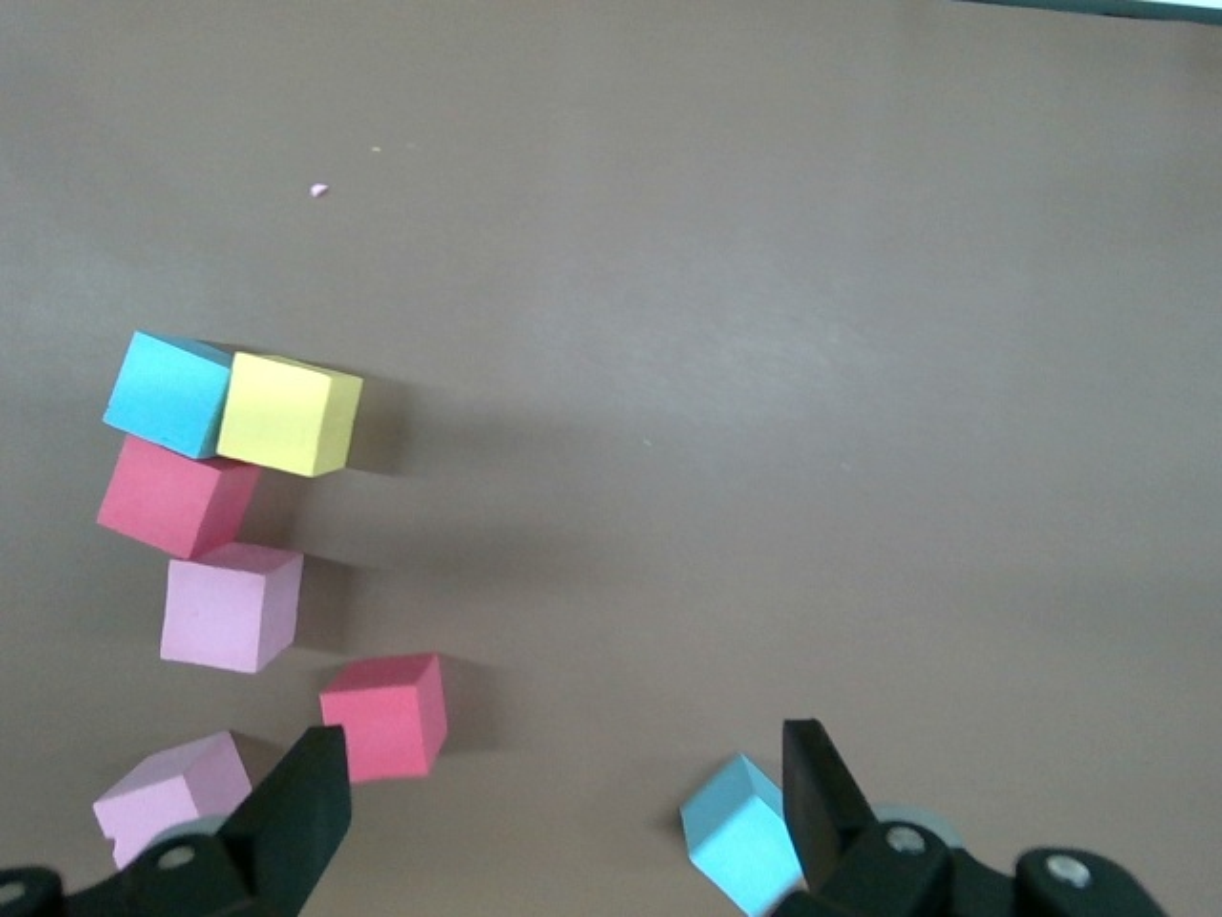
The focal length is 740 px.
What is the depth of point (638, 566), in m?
0.51
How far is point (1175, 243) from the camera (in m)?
0.49
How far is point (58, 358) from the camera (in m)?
0.49
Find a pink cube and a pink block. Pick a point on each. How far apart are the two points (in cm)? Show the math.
Pink cube: pixel (231, 600), depth ~ 44.8 cm
Pink block: pixel (388, 702), depth ~ 45.4 cm
Offset in the image plane ~ 11.3 cm
Depth offset = 45.4 - 44.8 = 0.6 cm
Distance = sqrt(offset in the image plane**2 + depth offset**2) = sqrt(11.3**2 + 0.6**2) = 11.3 cm
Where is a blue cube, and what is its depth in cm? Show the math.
Pixel: (167, 400)
Edges: (156, 444), (191, 341)
Apparent size = sqrt((191 - 156)**2 + (444 - 341)**2) = 109 px
Physical size ~ 6.5 cm
Distance = focal length * physical size / apparent size = 740 * 6.5 / 109 = 44.1 cm
